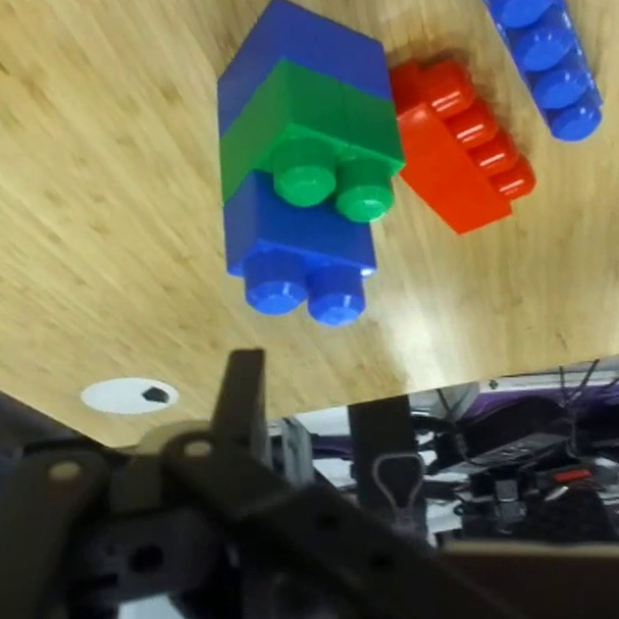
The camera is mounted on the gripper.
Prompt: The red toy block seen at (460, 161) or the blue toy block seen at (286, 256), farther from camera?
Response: The red toy block is further.

